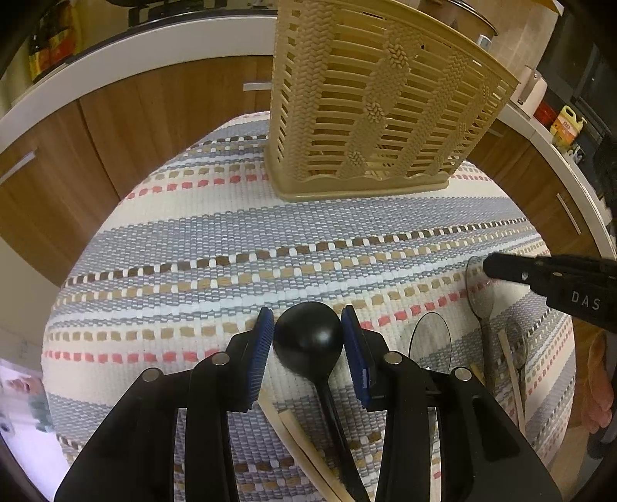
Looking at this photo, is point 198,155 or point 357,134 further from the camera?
point 198,155

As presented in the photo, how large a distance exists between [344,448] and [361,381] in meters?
0.061

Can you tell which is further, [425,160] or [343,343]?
[425,160]

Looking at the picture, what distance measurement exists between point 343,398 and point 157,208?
0.592 ft

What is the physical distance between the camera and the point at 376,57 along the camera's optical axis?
3.18 inches

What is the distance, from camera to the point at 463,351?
0.136 meters

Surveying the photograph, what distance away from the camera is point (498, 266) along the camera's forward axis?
0.414 feet

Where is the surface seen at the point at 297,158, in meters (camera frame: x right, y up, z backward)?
(-0.007, 0.060, -0.138)

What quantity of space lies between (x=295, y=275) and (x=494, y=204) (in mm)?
265

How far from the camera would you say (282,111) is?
0.122 metres

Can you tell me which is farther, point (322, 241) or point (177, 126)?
point (177, 126)

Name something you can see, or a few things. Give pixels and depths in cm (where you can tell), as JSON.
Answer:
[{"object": "black ladle", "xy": [308, 336], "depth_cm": 10.8}, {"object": "tan slatted utensil basket", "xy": [377, 100], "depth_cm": 10.7}, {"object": "smaller clear spoon", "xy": [518, 348]}, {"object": "striped cloth", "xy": [231, 239], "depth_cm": 15.0}]

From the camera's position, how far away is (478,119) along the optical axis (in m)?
0.128

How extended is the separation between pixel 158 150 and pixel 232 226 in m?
0.242

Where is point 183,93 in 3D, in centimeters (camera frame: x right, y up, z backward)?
(-15.3, 19.9, -21.0)

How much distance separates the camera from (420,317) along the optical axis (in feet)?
0.473

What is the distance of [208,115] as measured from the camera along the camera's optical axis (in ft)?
0.837

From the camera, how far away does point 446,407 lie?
0.057 metres
